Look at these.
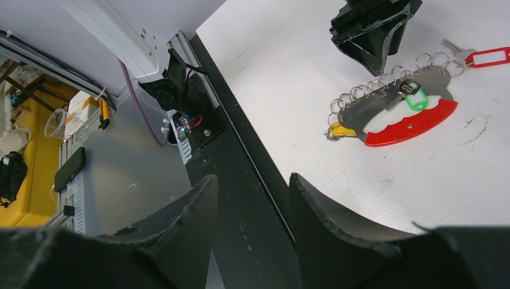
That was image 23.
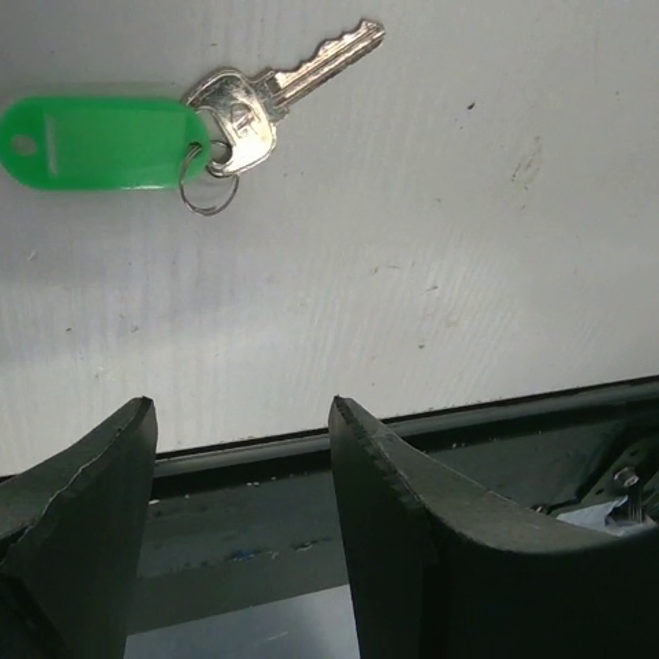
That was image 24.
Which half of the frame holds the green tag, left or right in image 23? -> Right
